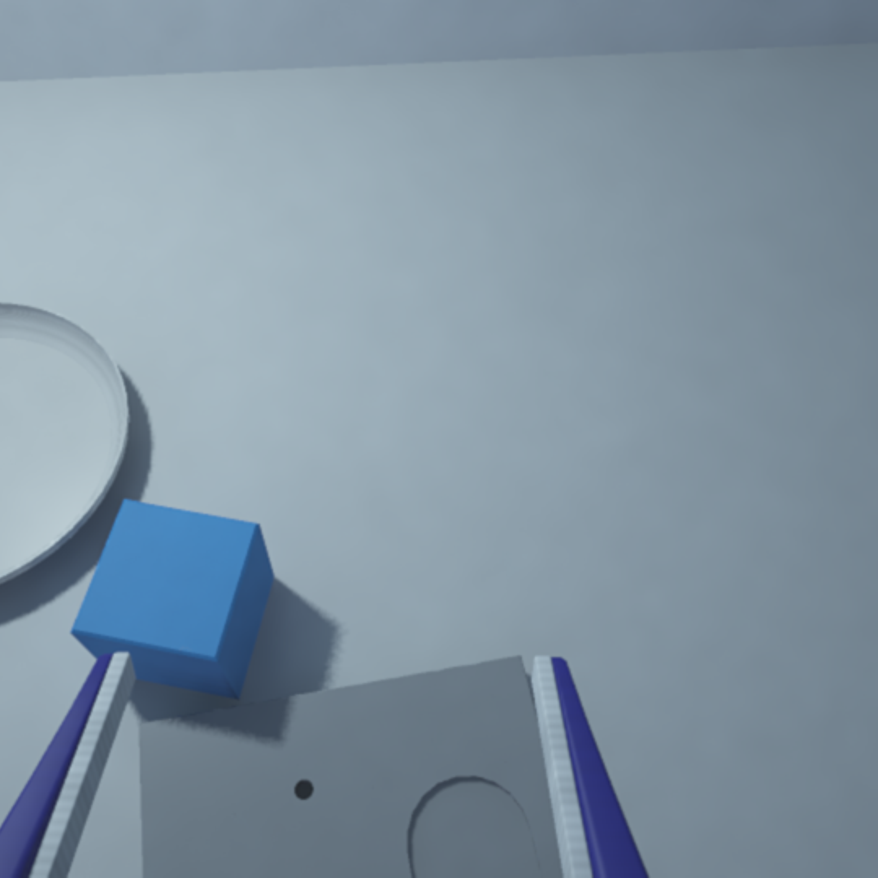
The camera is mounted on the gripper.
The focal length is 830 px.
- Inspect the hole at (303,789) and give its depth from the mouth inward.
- approximately 1 centimetre
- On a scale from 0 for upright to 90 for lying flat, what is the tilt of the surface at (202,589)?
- approximately 90°
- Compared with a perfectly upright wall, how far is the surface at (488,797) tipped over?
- approximately 90°
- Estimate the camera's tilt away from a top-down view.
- approximately 32°
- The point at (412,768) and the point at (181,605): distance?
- approximately 11 centimetres
